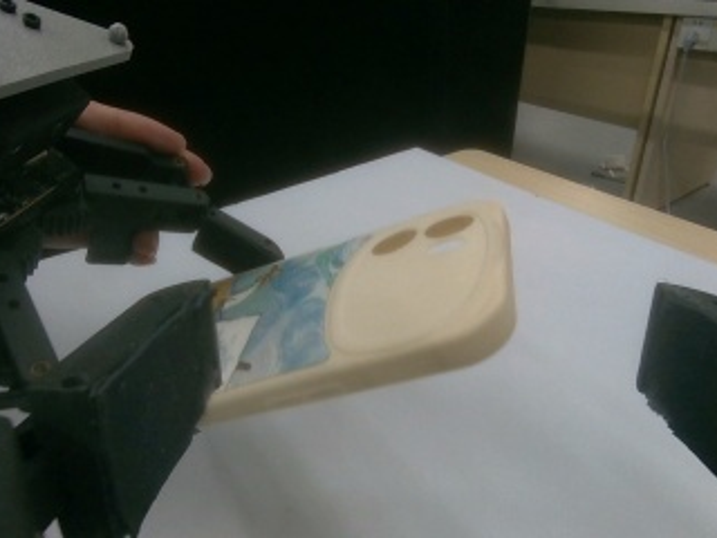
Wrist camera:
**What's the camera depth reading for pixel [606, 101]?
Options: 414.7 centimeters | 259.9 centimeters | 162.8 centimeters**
162.8 centimeters

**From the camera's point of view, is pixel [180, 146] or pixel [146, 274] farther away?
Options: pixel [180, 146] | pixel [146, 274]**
pixel [146, 274]

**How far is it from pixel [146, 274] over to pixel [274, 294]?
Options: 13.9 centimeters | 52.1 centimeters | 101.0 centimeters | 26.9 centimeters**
26.9 centimeters

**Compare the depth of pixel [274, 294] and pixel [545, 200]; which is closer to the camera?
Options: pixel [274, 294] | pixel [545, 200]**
pixel [274, 294]

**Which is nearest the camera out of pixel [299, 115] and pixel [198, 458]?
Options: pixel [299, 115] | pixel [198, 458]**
pixel [198, 458]

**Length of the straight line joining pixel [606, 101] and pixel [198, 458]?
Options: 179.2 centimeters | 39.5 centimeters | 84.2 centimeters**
179.2 centimeters

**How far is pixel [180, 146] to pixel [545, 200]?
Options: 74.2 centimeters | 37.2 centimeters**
37.2 centimeters

